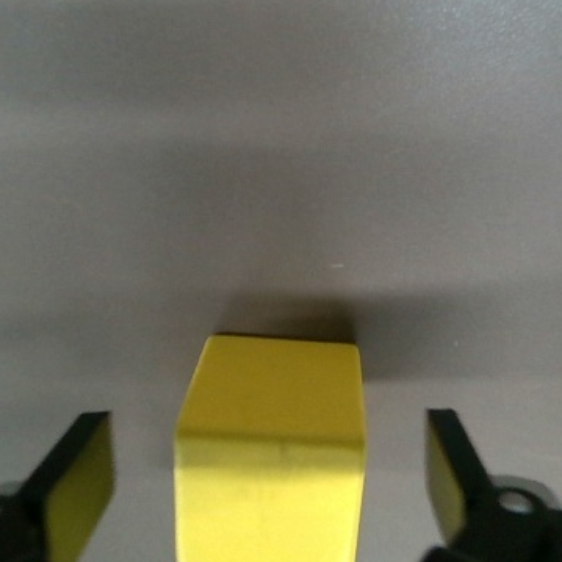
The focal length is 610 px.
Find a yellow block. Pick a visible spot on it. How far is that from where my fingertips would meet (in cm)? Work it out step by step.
Where the fingertips would meet: at (269, 428), depth ~ 16.4 cm
Yellow block: at (268, 446), depth ~ 14.7 cm
Ahead = object depth - fingertip depth = 14.7 - 16.4 = -1.7 cm
Right of the fingertips ~ 0.1 cm
Down from the fingertips ~ -0.1 cm
Distance = sqrt(ahead**2 + right**2 + down**2) = sqrt((-1.7)**2 + 0.1**2 + (-0.1)**2) = 1.7 cm
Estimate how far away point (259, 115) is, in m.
0.173
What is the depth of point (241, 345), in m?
0.188
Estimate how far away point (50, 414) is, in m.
0.206
